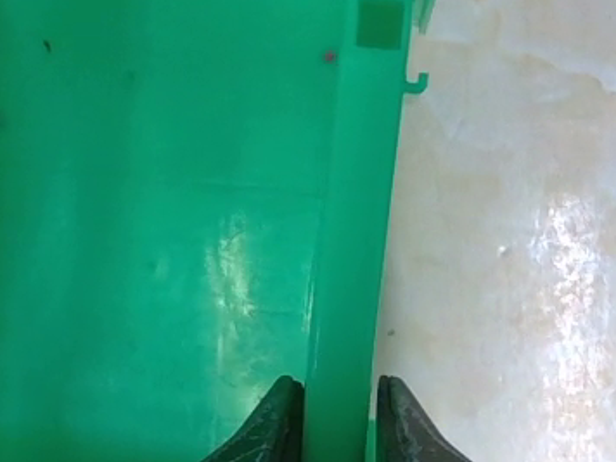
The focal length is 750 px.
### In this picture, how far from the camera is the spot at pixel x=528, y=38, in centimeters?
18.2 centimetres

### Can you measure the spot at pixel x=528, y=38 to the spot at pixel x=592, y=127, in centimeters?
2.7 centimetres

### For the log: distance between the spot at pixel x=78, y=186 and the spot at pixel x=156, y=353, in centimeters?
4.7 centimetres

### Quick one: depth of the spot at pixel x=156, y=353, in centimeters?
19.6 centimetres

